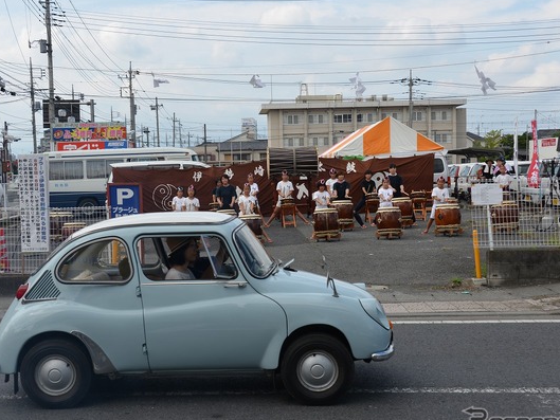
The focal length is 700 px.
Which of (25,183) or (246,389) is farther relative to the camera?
(25,183)

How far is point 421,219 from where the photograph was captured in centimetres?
2332

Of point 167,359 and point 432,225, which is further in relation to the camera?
point 432,225

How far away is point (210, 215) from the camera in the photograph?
6602 mm

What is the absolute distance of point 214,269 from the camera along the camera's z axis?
6.10 meters

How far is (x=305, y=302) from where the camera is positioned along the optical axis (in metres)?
5.95

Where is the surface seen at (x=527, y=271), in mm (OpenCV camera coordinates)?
(4170, 1035, 11957)

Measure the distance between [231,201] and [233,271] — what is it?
13667 mm

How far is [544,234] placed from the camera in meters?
12.1

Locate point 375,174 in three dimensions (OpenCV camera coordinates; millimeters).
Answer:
(3424, -1294, 25424)

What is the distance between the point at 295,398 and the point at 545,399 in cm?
216

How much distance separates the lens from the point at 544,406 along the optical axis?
19.5ft

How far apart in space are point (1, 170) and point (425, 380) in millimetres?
31174

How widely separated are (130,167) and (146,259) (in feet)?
63.7

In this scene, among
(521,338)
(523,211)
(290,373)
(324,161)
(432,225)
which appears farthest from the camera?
(324,161)

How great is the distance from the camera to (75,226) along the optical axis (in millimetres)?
13096

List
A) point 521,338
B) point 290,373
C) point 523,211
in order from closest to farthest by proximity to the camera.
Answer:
point 290,373
point 521,338
point 523,211

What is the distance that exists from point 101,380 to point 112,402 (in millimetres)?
620

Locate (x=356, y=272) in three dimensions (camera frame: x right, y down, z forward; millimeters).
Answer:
(1470, 1206, 13619)

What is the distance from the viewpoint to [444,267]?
44.5 ft

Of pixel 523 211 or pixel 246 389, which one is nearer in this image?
pixel 246 389

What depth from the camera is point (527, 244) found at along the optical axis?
12.1 m

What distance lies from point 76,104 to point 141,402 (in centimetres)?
4903
